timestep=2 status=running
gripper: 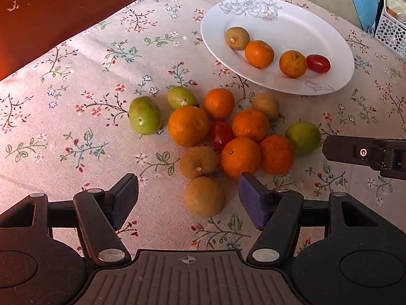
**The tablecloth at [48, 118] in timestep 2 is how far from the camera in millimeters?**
227 millimetres or so.

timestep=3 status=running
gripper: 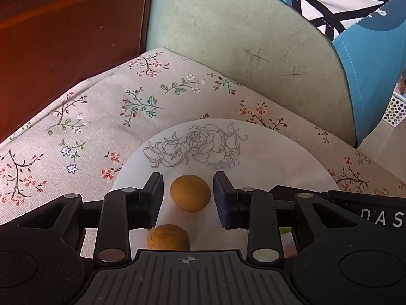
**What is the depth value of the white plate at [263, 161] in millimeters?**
It's about 239 millimetres away.

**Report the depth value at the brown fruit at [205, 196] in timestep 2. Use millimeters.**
The brown fruit at [205, 196] in timestep 2 sits about 169 millimetres away.

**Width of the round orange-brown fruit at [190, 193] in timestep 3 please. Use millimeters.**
I'd estimate 28 millimetres.

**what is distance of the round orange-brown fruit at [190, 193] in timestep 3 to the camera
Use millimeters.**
Its depth is about 186 millimetres.

